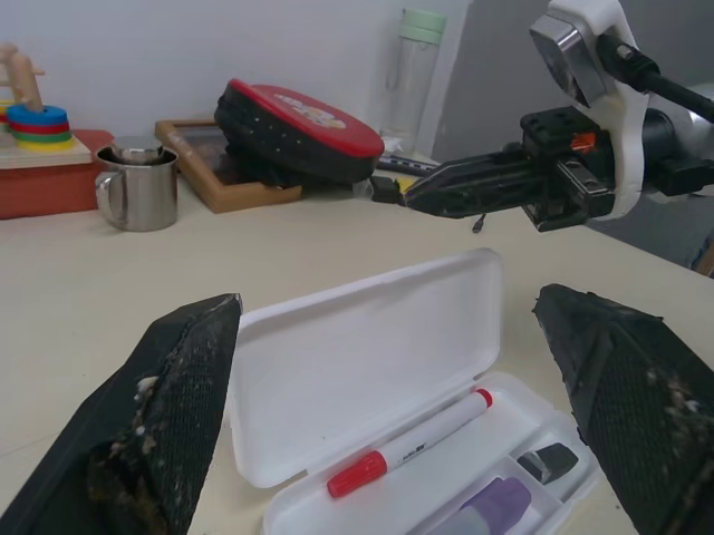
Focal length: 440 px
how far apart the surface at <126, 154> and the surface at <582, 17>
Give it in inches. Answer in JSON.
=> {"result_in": 15.7}
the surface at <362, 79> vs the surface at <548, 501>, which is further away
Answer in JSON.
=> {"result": "surface at <362, 79>"}
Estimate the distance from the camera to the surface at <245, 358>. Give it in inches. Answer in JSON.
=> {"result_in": 7.8}
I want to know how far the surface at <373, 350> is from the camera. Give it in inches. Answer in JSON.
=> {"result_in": 9.7}
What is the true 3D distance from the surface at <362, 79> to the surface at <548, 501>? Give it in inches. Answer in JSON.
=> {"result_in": 29.7}
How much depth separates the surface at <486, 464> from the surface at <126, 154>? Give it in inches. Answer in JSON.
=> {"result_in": 6.4}
